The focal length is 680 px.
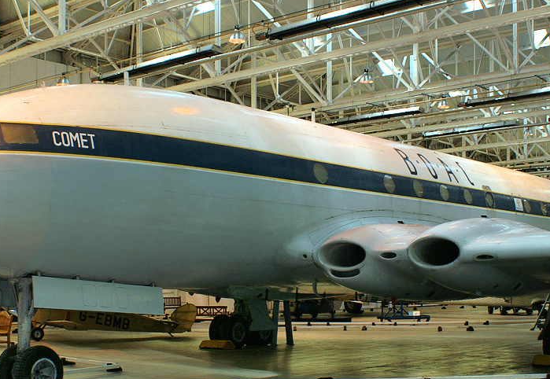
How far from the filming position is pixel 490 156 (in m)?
42.9

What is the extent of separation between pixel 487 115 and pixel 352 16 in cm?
1767

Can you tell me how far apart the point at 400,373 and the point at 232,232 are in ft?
10.9

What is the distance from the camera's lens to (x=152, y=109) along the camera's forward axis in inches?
296

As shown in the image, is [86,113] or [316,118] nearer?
[86,113]

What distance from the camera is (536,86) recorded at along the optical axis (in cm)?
2185

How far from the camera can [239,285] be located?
29.8ft

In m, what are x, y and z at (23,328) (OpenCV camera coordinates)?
(-2.51, 1.38, 6.64)

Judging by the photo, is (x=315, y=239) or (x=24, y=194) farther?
(x=315, y=239)

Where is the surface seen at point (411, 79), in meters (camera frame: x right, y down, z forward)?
(4.31, -3.50, 22.07)

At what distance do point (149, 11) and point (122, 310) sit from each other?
900cm

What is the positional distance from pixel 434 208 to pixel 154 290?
5.14 meters

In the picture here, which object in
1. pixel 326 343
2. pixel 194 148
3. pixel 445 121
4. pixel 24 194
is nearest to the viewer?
pixel 24 194

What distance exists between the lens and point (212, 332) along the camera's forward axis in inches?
511

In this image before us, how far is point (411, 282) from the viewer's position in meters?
8.72

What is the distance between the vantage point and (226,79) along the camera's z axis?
69.9ft

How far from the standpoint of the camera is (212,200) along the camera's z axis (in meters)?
7.56

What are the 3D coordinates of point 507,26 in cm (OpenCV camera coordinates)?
(776, -546, 2353)

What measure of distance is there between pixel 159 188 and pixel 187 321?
31.3 feet

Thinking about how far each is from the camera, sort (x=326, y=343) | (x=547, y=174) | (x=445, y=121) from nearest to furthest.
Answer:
(x=326, y=343)
(x=445, y=121)
(x=547, y=174)

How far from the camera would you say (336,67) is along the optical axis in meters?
27.8

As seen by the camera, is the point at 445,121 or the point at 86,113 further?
the point at 445,121

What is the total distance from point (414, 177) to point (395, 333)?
8294mm
